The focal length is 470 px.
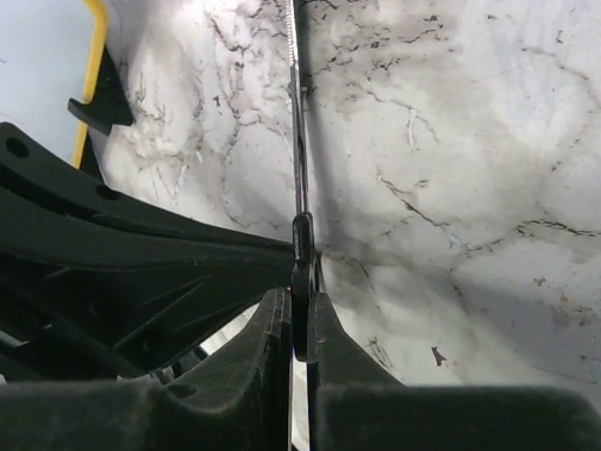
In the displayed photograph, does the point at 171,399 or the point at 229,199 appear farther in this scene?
the point at 229,199

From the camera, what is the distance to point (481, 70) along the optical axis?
0.11 metres

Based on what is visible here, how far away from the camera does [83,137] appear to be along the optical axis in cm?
37.6

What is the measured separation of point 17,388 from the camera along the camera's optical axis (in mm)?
34

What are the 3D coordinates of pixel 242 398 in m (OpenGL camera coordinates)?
(-0.008, -0.025, -0.067)

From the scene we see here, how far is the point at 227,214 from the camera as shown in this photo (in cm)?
25.9

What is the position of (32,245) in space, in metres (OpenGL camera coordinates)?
(-0.082, -0.006, -0.145)

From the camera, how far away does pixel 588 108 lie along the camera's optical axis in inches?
3.74

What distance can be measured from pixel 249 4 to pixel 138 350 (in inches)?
5.65

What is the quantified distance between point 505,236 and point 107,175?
0.41 m

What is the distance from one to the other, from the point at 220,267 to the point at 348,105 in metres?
0.07

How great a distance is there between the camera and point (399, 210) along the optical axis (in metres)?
0.15

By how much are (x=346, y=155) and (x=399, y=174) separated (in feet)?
0.08

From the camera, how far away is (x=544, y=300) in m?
0.12

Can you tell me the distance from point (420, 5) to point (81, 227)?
0.409 ft

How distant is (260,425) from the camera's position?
7.7cm

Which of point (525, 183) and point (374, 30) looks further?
point (374, 30)

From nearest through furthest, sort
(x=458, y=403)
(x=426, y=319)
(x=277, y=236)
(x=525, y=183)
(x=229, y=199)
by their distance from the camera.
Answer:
(x=458, y=403) < (x=525, y=183) < (x=426, y=319) < (x=277, y=236) < (x=229, y=199)

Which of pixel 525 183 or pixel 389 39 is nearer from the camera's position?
pixel 525 183

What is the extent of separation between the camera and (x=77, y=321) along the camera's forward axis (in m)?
0.17

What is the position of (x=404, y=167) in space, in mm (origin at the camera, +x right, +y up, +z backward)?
(32, 18, -142)

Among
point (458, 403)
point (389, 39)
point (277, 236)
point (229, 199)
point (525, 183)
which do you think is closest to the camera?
point (458, 403)

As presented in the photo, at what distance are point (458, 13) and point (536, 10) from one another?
0.02 metres
